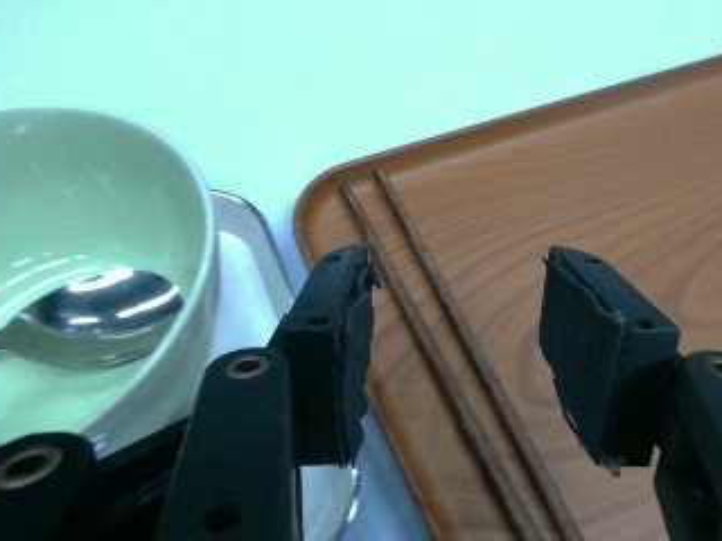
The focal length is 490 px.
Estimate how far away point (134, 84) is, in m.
0.26
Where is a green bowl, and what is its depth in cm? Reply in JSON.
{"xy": [73, 199], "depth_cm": 17.0}
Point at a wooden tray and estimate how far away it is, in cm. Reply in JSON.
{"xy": [702, 174], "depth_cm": 24.8}
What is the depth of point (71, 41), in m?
0.28
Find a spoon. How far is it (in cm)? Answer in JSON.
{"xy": [95, 323], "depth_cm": 16.0}
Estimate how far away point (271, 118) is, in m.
0.25
